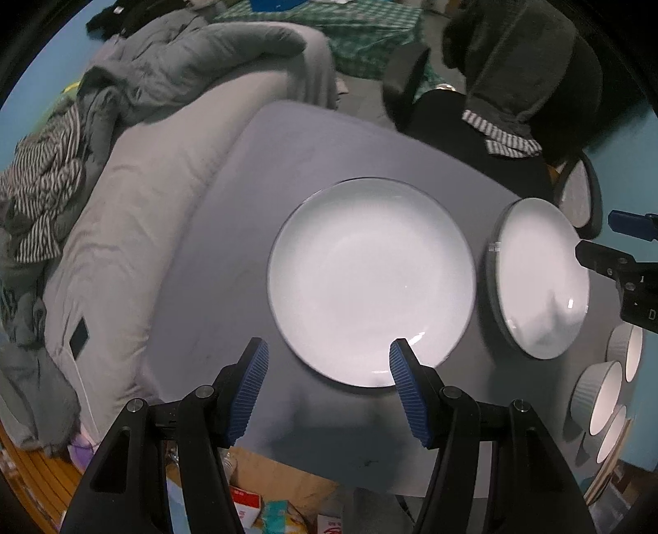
What distance is there between point (x=526, y=292) and the grey table at (x=230, y=246)? Use a full sentence.
=> Point (x=526, y=292) and the grey table at (x=230, y=246) sit about 31 cm from each other.
Which one is less deep in the scene, point (x=154, y=168) or the grey table at (x=230, y=246)? Use a full sentence.
=> Of the two, point (x=154, y=168) and the grey table at (x=230, y=246), the one nearest the camera is the grey table at (x=230, y=246).
Tell me by how much point (x=341, y=109) is farther from the camera than point (x=221, y=237). Use a full sentence.
=> Along the optical axis, point (x=341, y=109) is offset behind point (x=221, y=237) by 79 cm.
distance camera point (x=401, y=248)
Tell me briefly.
=> Point (x=401, y=248) is at a depth of 22 cm.
How far away does point (x=400, y=157) sit from the point where this was shot? Use a full sentence.
=> From the viewpoint of this photo, point (x=400, y=157) is 24 cm away.
Please tell me the depth of point (x=526, y=292) as seen from the camera. Tell me briefly.
=> The depth of point (x=526, y=292) is 21 cm.
Distance between point (x=400, y=157) and point (x=341, y=109) please
Tell me briefly.
=> As the crow flies, point (x=400, y=157) to point (x=341, y=109) is 103 cm.
Distance of point (x=465, y=210) from the lens? Use a full sentence.
=> Judging by eye, point (x=465, y=210) is 23 cm from the camera.
